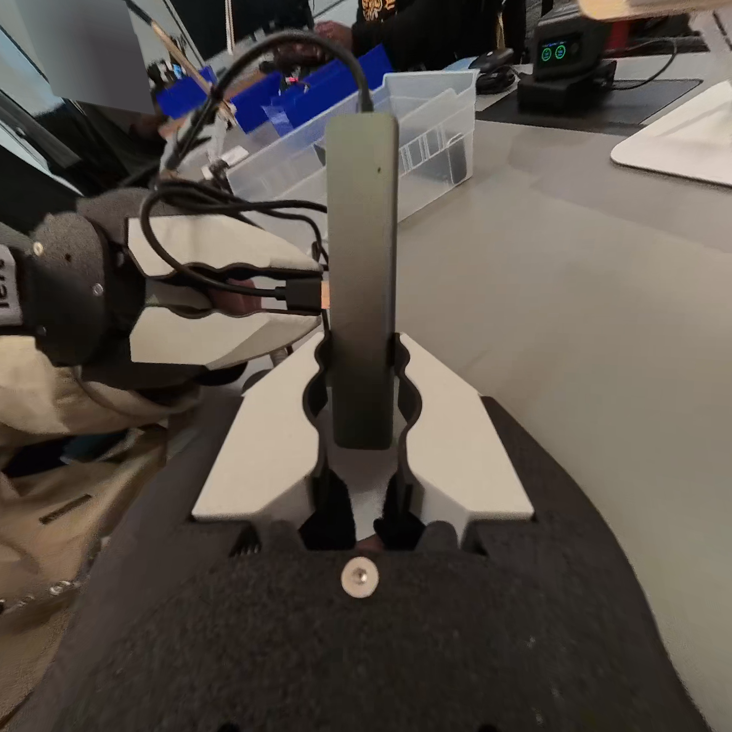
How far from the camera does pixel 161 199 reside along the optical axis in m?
0.13

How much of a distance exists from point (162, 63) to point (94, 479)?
287.0 centimetres

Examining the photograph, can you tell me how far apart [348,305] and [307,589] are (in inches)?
3.98

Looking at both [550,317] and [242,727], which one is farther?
[550,317]

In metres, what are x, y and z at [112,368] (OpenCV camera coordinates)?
(-0.123, 0.001, 0.149)

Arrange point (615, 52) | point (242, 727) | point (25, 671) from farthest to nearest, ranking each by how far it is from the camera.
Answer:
point (615, 52) > point (25, 671) > point (242, 727)

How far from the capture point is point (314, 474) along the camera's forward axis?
0.07 meters

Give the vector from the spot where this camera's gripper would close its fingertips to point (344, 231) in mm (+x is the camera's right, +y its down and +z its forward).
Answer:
(-8, -39, -29)

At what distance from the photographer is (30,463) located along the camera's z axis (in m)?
0.32

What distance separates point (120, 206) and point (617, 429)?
283 millimetres

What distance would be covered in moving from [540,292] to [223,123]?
117.6 centimetres

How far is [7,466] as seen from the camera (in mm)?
302

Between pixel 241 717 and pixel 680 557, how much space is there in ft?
0.63

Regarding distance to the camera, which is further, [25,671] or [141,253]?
[25,671]

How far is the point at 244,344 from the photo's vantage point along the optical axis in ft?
0.44

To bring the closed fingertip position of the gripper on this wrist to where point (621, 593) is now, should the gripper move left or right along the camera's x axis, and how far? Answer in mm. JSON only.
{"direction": "right", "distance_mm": 43}

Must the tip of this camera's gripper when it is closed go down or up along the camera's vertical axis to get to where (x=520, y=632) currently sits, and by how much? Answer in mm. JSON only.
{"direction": "down", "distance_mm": 53}

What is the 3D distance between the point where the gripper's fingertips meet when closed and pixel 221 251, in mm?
73

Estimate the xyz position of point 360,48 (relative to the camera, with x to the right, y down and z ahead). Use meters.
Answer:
(-0.015, -0.918, 0.888)

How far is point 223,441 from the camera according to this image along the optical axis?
7.9 centimetres

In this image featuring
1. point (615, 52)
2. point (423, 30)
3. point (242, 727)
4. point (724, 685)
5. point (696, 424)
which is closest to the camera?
point (242, 727)

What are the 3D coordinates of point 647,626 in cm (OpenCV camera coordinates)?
(4.3, 4.0, 4.7)

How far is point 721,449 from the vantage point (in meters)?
0.15

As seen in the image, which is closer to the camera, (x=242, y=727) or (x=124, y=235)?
(x=242, y=727)

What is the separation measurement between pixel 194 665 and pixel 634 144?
0.48m

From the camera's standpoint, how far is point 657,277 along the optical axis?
0.22 meters

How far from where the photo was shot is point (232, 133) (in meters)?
1.40
